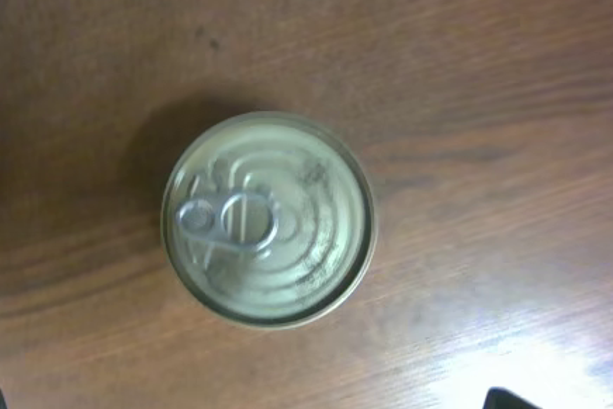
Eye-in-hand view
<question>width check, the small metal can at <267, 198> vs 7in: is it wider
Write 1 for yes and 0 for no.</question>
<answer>0</answer>
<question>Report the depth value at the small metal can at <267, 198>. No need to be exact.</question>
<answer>7in</answer>
